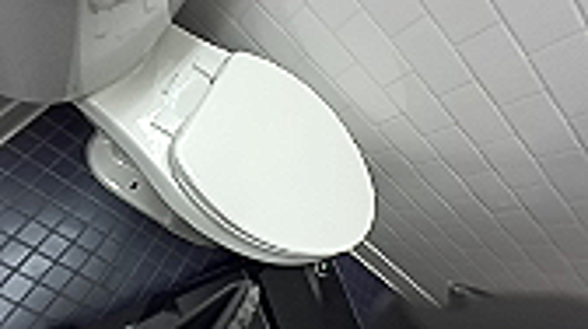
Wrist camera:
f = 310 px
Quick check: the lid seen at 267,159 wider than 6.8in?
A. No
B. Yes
B.
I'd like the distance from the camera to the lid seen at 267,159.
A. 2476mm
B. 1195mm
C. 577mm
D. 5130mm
C.
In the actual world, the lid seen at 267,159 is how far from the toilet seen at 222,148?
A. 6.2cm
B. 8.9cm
B.
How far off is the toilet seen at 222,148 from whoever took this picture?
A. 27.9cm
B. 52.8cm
B.
